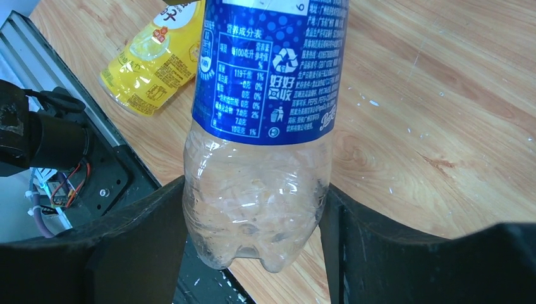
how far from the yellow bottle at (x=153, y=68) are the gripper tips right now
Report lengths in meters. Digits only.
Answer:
0.187
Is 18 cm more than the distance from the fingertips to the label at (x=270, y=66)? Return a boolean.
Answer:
True
